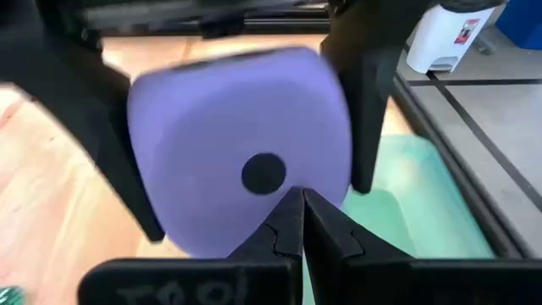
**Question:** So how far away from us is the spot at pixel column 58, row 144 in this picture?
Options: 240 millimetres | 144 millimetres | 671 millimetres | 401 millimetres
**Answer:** 240 millimetres

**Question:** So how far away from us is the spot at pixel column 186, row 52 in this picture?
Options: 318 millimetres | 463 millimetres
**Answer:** 318 millimetres

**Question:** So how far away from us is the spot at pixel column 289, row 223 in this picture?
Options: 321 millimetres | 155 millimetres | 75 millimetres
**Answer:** 75 millimetres

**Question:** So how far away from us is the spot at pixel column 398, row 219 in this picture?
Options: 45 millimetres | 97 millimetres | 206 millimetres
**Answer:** 206 millimetres

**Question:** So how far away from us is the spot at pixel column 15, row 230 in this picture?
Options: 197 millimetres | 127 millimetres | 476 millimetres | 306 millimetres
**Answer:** 197 millimetres

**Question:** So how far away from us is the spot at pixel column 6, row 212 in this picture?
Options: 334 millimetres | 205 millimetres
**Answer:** 205 millimetres

